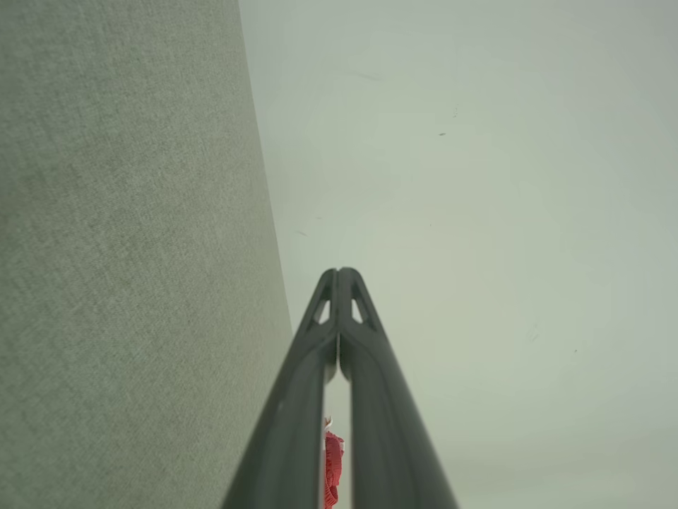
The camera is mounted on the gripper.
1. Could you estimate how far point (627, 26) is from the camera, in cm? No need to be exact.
44 centimeters.
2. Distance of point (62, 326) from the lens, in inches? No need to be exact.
6 inches.
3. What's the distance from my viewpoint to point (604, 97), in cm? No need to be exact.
47 centimeters.
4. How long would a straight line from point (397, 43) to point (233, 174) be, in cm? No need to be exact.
32 centimeters.
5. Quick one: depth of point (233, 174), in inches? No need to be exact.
15 inches.
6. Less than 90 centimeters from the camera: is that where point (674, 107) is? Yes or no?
Yes.
